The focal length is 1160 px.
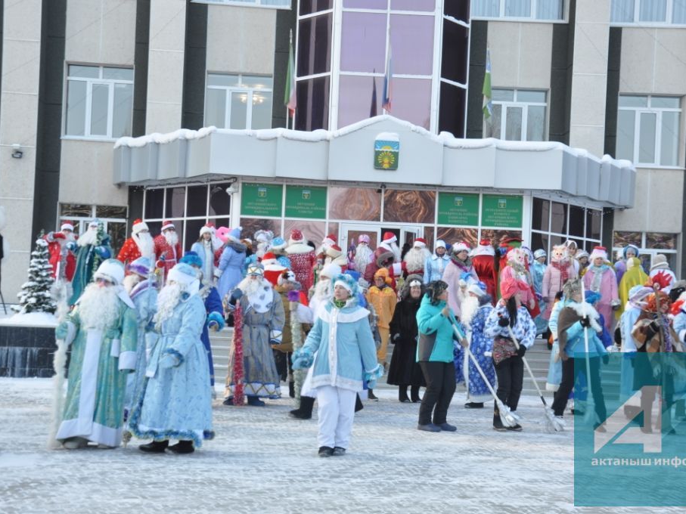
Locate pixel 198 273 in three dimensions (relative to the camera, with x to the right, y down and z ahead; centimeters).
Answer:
(-129, 14, 1031)

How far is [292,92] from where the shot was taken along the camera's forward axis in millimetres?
26881

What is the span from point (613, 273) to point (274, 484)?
1315 centimetres

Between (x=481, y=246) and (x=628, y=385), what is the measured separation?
5.08m

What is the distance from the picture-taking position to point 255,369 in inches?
541

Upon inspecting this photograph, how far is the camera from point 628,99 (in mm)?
28903

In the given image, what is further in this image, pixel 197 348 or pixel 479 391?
pixel 479 391

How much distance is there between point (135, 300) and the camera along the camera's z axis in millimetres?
10228

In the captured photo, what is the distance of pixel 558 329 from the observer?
13.4 m

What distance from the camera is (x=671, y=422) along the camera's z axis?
1322cm

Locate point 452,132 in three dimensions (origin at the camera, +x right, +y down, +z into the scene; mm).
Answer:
(2579, -2926, 27222)

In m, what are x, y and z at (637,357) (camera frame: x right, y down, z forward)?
(3.57, 1.23, 14.05)

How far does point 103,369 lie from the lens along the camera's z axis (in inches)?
388

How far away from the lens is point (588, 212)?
2777cm

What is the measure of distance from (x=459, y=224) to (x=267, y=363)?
12.4 metres

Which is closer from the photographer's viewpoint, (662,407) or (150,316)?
(150,316)

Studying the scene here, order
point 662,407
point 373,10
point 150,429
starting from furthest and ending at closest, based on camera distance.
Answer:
point 373,10 → point 662,407 → point 150,429

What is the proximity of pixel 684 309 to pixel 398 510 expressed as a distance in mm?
8741

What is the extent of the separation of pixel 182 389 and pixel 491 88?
20353 millimetres

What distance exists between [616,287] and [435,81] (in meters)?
8.35

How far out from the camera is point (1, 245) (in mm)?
18762

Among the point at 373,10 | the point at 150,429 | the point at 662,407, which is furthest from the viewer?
the point at 373,10

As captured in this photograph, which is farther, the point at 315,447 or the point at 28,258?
the point at 28,258
